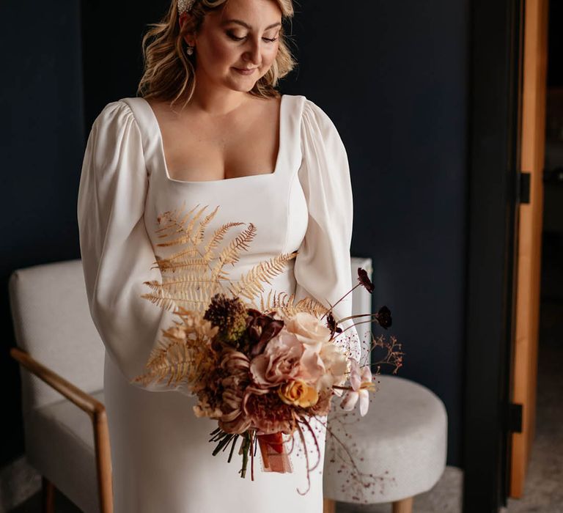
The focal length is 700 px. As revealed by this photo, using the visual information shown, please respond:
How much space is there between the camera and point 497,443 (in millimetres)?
2488

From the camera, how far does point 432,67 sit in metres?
2.40

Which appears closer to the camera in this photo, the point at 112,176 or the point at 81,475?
the point at 112,176

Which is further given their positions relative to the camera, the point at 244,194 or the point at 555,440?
the point at 555,440

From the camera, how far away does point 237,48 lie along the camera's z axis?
53.2 inches

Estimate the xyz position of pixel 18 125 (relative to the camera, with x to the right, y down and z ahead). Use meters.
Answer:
(-1.01, -0.50, 2.70)

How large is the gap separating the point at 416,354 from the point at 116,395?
4.61 ft

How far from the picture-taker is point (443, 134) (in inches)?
95.0

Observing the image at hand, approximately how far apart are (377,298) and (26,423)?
134 cm

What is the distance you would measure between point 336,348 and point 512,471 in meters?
1.84

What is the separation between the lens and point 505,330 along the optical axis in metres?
2.45

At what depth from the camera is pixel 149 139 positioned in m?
1.40

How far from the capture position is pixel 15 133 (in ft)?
8.82

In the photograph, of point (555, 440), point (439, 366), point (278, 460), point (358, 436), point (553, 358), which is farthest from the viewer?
point (553, 358)

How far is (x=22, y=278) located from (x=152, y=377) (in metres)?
1.40

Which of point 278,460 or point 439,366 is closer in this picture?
point 278,460

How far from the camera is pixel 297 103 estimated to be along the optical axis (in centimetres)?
151

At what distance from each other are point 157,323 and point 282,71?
648 millimetres

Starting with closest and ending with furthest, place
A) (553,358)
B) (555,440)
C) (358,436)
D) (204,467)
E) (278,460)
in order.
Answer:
(278,460), (204,467), (358,436), (555,440), (553,358)

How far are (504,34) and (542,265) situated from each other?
4.51 m

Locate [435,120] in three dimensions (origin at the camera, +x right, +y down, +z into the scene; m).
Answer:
(0.53, -0.47, 2.42)

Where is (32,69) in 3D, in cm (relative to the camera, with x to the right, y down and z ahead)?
(-97, -73, 274)

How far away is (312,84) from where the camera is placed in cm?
260
